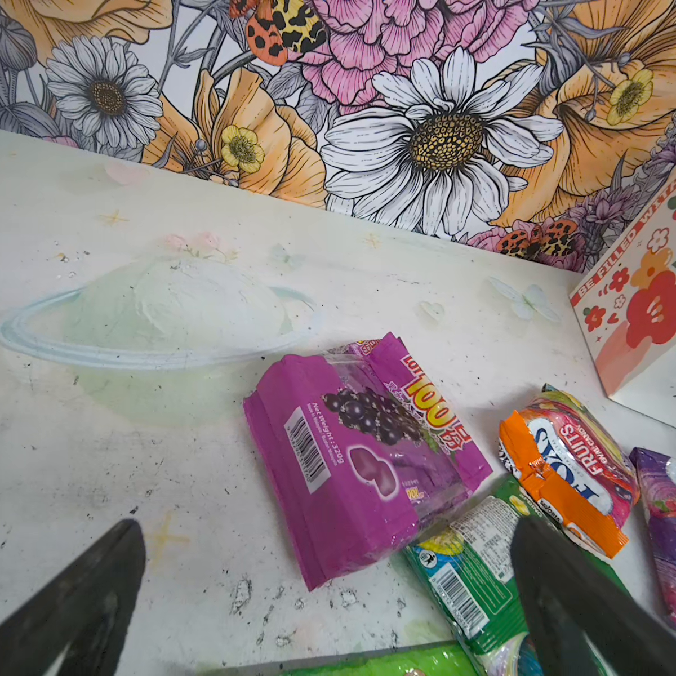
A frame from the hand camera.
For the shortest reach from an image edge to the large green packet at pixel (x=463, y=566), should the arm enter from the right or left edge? Right
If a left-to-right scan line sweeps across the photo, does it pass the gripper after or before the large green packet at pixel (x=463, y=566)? Before
